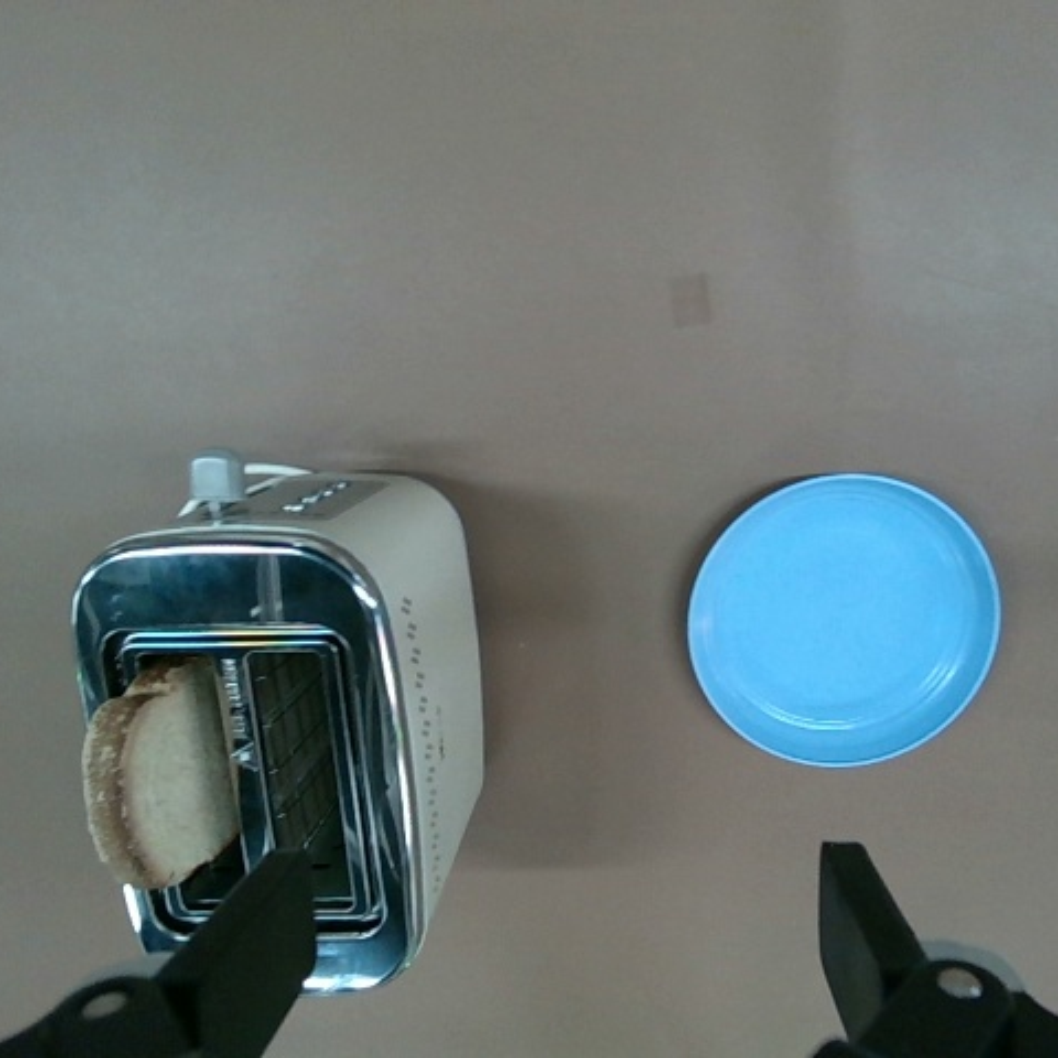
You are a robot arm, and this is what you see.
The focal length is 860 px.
How wide is the blue plate, so I know how far to open the claw? Tell me briefly.
Something like 20.1 cm.

Could you check which is nearer to the camera, the blue plate or the toaster? Tell me briefly.
The nearer one is the toaster.

